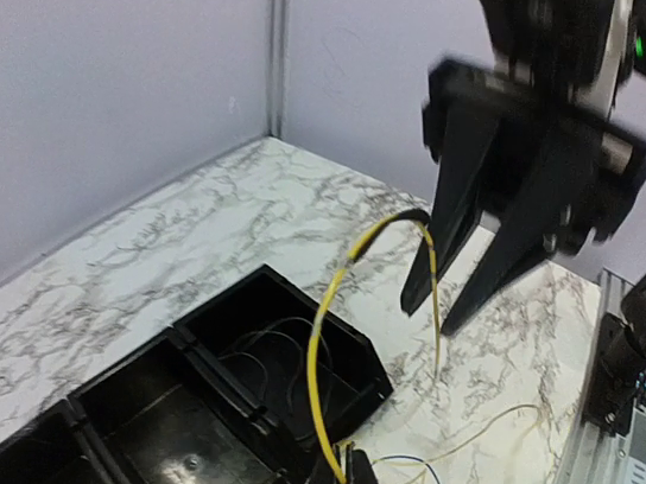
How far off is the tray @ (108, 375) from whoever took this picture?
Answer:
~300 mm
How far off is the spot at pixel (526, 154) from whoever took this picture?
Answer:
~143 mm
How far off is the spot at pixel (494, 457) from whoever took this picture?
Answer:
~333 mm
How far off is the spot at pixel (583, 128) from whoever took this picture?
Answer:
~129 mm
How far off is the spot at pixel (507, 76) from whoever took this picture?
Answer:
~149 mm
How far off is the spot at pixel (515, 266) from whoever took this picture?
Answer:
~130 mm
